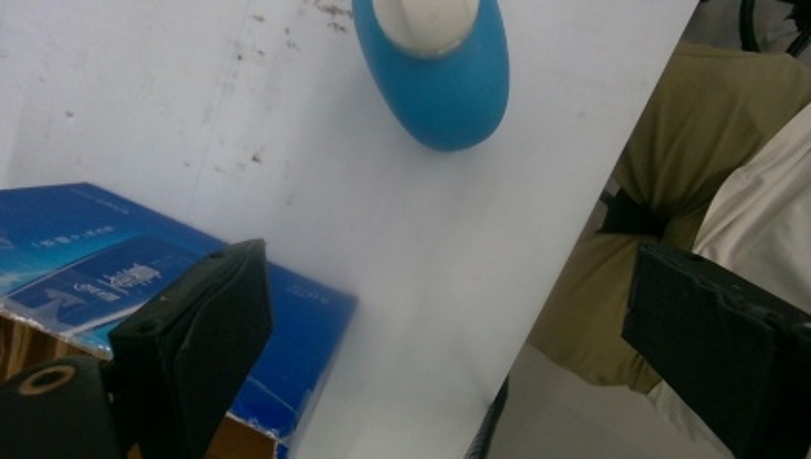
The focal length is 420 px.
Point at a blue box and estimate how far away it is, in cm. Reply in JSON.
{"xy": [94, 253], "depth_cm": 24.7}
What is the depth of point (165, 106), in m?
0.325
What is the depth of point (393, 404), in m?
0.363
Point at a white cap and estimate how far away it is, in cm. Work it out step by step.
Pixel: (427, 25)
Opposite edges: (381, 28), (471, 28)
Size in pixels = 471 - 381 = 90 px
True size ≈ 2.8 cm
Distance = focal length * true size / size in pixels = 420 * 2.8 / 90 = 13.1 cm
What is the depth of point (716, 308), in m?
0.070
